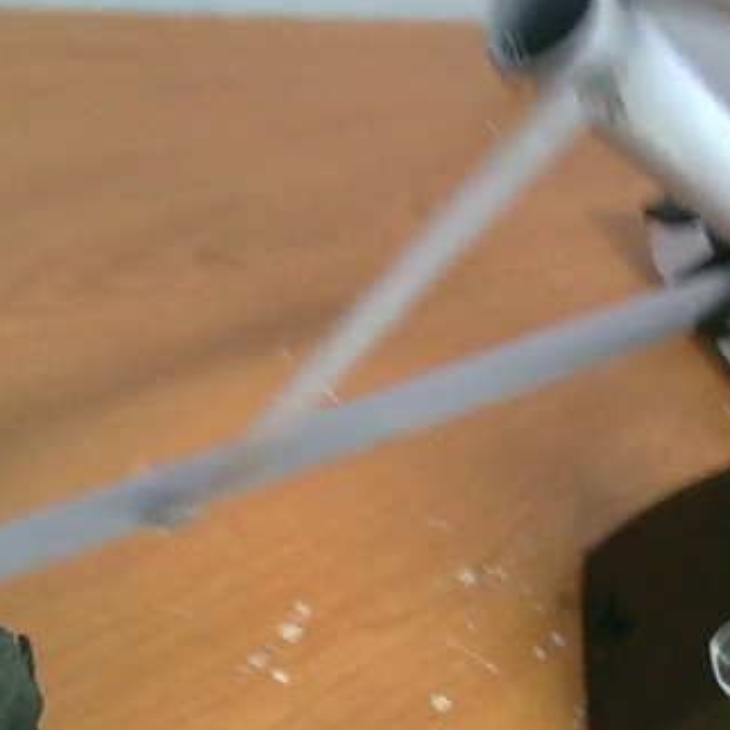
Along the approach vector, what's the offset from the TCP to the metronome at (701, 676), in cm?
15.5 centimetres.
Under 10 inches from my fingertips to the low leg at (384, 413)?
Yep.
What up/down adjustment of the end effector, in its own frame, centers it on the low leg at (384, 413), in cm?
3.2 centimetres down.
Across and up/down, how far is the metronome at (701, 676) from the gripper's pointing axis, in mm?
92 millimetres to the right, 151 millimetres down.
